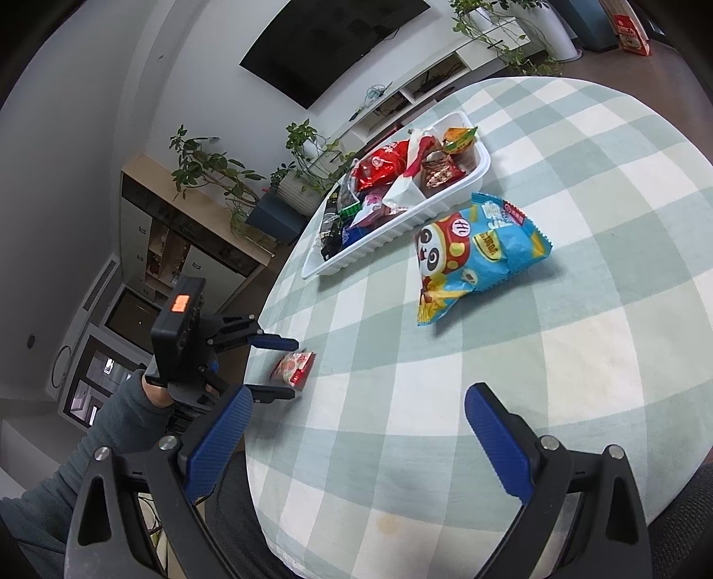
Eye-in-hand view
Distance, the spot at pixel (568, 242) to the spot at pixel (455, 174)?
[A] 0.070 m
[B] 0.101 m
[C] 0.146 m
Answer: C
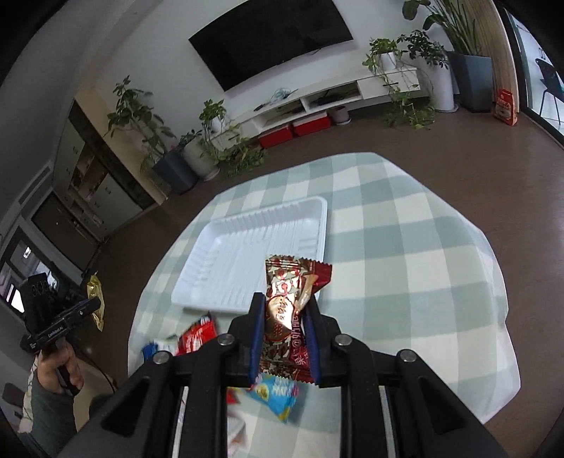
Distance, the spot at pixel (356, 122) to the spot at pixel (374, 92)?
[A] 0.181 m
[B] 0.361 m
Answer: B
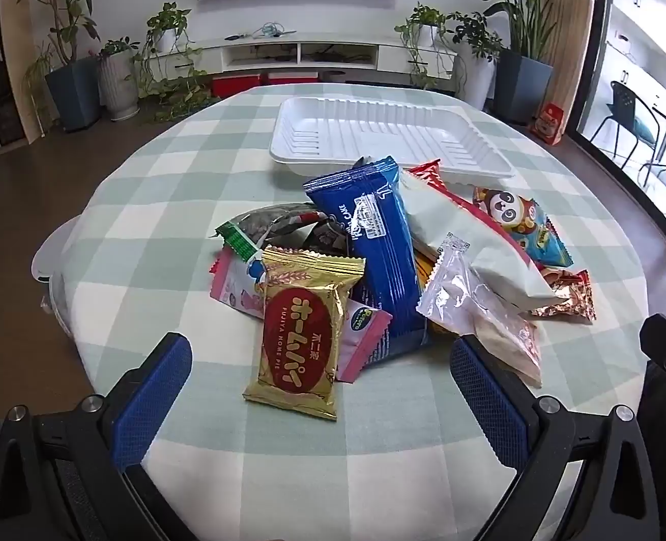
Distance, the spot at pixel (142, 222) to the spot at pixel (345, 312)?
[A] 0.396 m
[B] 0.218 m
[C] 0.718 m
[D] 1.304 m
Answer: B
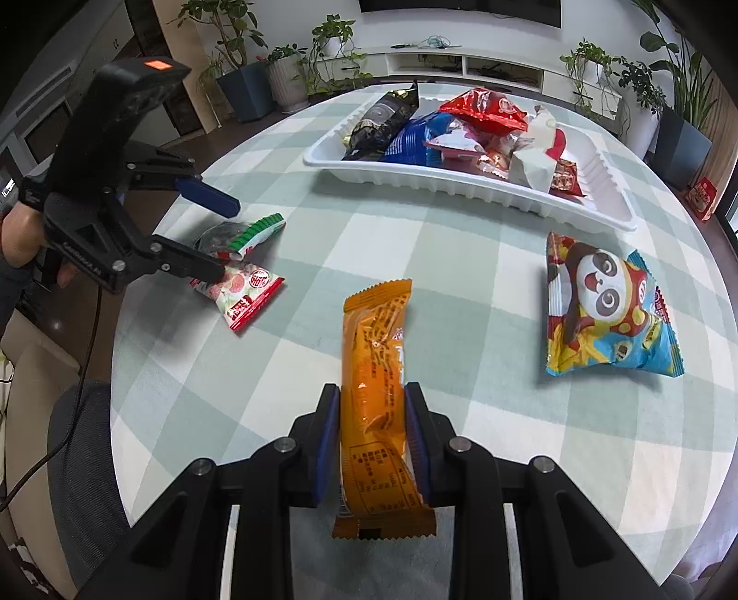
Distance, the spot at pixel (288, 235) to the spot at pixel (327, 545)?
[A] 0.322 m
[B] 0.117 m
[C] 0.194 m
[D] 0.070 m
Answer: C
